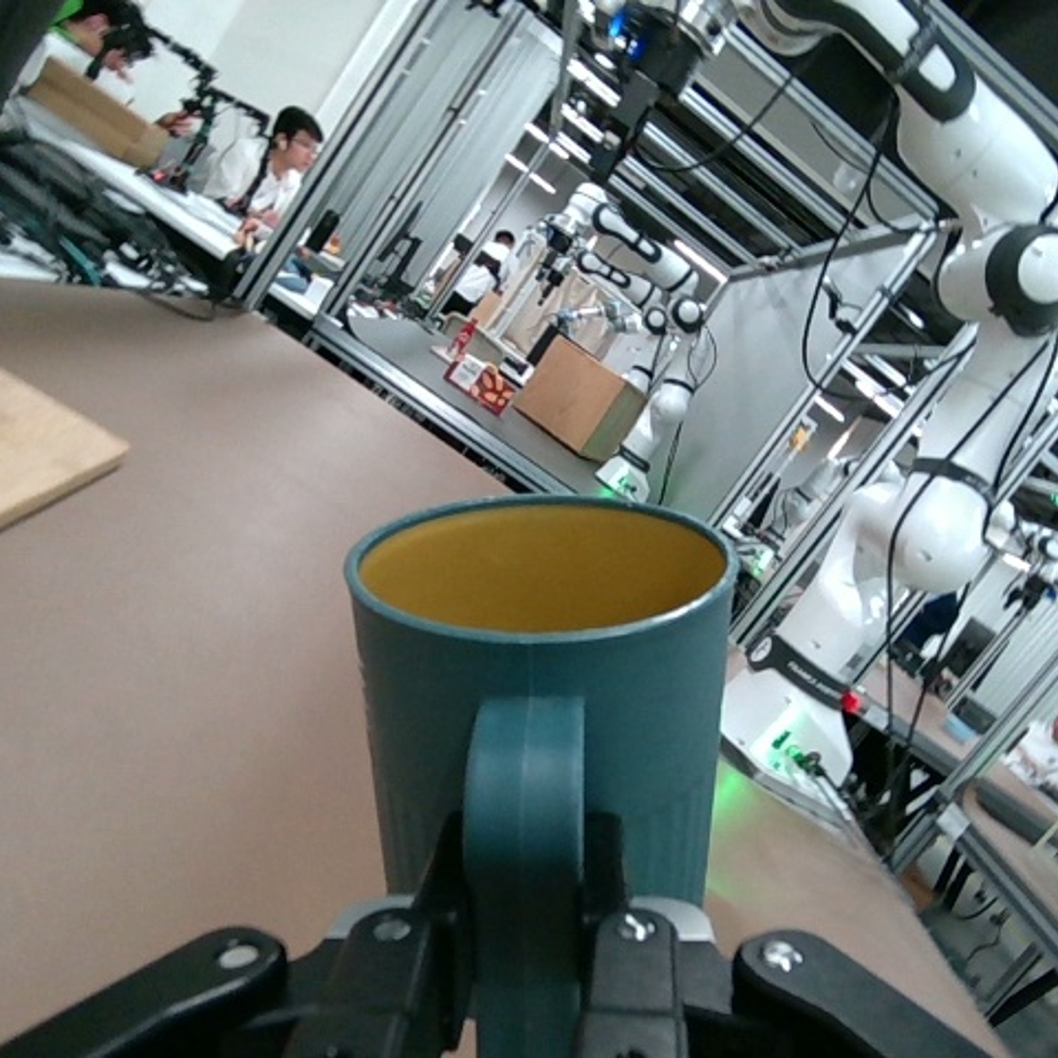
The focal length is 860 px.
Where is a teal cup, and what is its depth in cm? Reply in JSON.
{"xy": [609, 607], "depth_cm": 20.2}
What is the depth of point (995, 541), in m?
1.007
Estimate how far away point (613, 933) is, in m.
0.116
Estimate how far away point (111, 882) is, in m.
0.332
